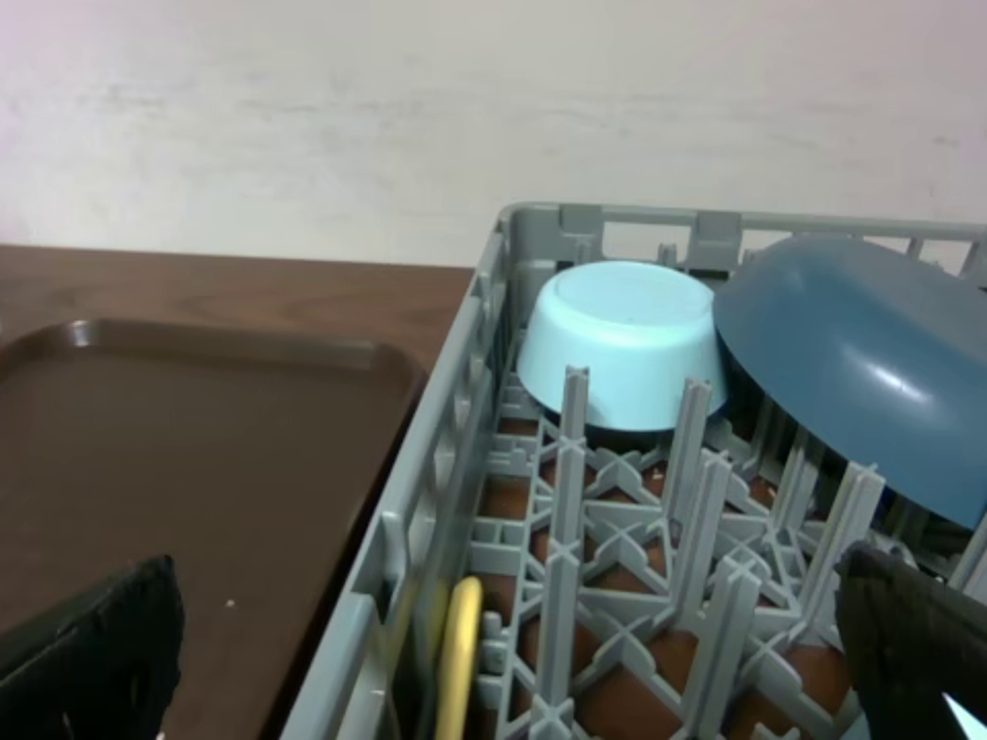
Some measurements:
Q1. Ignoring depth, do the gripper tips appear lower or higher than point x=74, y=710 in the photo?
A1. higher

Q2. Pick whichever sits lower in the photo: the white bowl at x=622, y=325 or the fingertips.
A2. the fingertips

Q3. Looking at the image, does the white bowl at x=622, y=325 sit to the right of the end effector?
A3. yes

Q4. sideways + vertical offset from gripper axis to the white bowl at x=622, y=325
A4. right by 6.0 centimeters, then down by 4.6 centimeters

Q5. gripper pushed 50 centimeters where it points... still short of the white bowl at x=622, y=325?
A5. no

